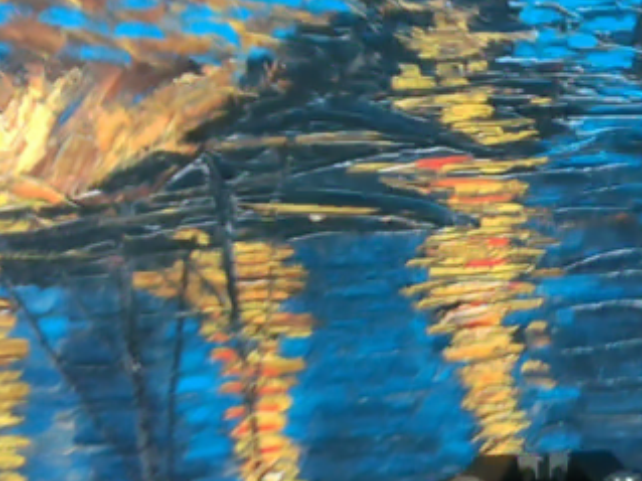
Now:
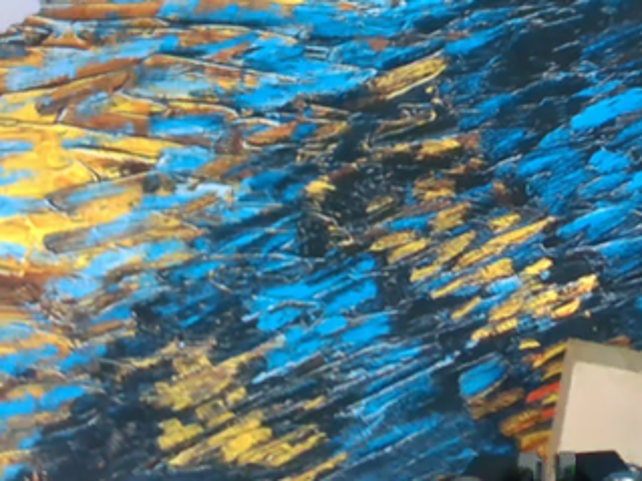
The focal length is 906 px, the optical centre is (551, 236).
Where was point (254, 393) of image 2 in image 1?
[493, 71]
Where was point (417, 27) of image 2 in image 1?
out of view
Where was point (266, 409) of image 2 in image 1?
[497, 90]
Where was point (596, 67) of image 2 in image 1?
out of view
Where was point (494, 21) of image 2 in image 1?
out of view
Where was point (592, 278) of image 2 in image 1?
out of view
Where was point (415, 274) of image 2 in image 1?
out of view
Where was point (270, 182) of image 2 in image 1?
out of view
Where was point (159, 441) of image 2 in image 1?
[394, 80]
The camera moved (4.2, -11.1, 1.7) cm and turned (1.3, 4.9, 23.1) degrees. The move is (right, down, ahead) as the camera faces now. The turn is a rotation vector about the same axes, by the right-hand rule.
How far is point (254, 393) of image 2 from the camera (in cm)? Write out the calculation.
In image 1: (493, 71)
Lens distortion: small
Without the rotation = (493, 71) rotated by (-1.3, -4.9, -23.1) degrees = (360, 142)
Shift in y = 142 − 393 = -251 px
Pixels from centre = 142 − 236 = -94 px
Depth = (focal length × move down − pixels from centre × move ahead) / shift = (906 × (-11.1) − (-94) × 1.7) / (-251) = (-10056.6 − (-159.8)) / (-251) = -9896.8 / (-251) = 39.4 cm
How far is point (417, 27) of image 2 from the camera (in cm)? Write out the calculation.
In image 1: out of view, so can't triangulate
Depth ≈ 39.6 cm
